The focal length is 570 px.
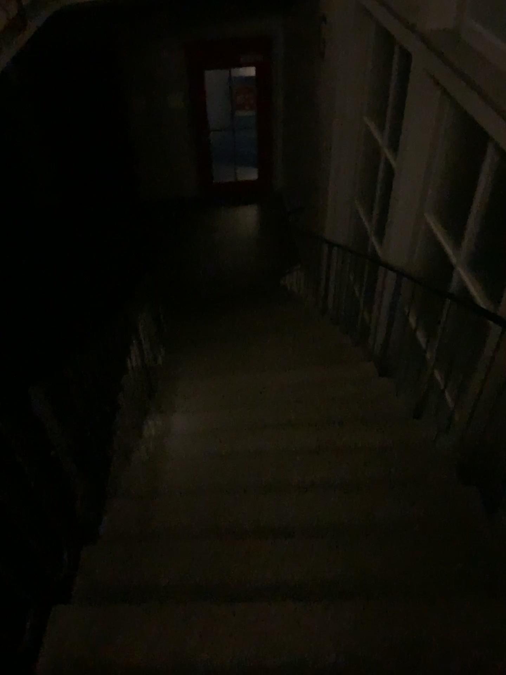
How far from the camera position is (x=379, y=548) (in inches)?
84.4

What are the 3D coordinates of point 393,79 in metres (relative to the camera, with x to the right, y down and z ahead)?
(1.06, -1.89, 4.25)

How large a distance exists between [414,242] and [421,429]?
1496 millimetres

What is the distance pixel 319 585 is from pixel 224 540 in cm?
42

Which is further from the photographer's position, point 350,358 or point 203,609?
point 350,358

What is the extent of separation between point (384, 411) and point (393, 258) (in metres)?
1.33

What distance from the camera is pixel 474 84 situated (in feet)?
8.83

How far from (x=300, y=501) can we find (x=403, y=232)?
231cm

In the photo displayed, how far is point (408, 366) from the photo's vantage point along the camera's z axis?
340cm

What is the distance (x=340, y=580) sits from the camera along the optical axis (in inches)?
78.0

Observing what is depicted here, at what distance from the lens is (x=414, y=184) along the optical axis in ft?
12.7

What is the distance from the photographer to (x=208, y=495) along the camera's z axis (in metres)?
2.53

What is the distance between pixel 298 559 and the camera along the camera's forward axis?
2.09 metres

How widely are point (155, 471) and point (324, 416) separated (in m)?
1.11

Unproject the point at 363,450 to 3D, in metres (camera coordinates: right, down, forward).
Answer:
(0.58, 0.62, 2.91)

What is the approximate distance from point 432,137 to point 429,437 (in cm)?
194

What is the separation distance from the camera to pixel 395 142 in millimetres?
4383

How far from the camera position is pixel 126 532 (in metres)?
2.27

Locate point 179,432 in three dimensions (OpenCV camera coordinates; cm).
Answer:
(-42, 59, 327)
